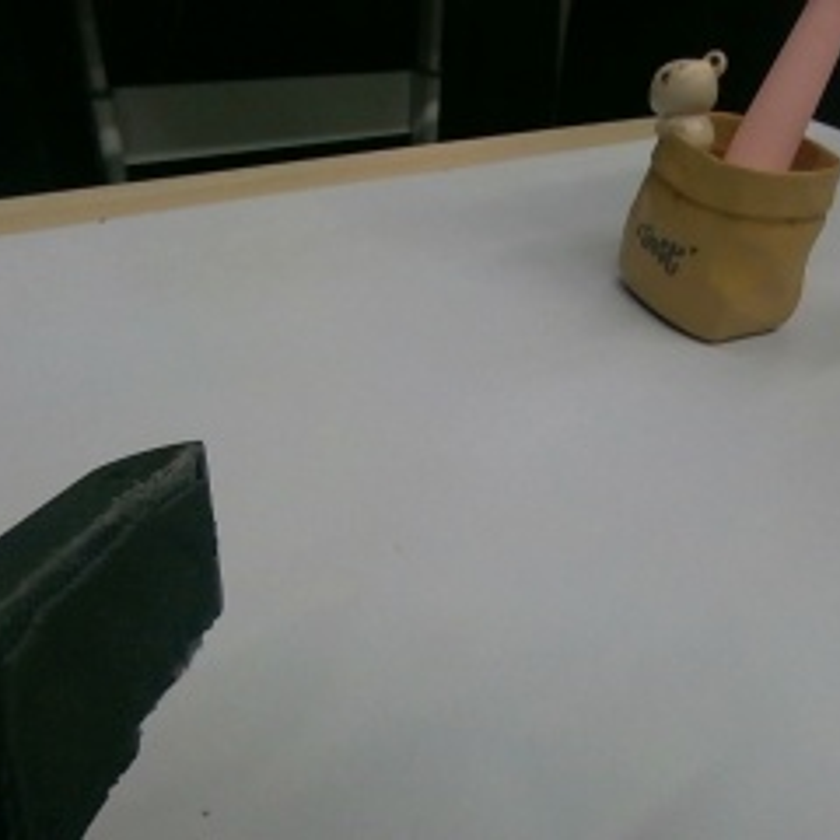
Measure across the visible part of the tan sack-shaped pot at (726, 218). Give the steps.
True size: about 7.5 cm
Opposite edges: (638, 200), (807, 256)
Size in pixels = sqrt((807 - 638)^2 + (256 - 200)^2) = 178 px
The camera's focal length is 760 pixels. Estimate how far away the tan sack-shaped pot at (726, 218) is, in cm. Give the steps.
Depth = focal length * true size / size in pixels = 760 * 7.5 / 178 = 32.0 cm
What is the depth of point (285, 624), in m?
0.194
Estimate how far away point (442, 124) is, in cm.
197.8
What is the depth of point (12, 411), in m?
0.244
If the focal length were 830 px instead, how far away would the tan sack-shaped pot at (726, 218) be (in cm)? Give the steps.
Depth = focal length * true size / size in pixels = 830 * 7.5 / 178 = 35.0 cm
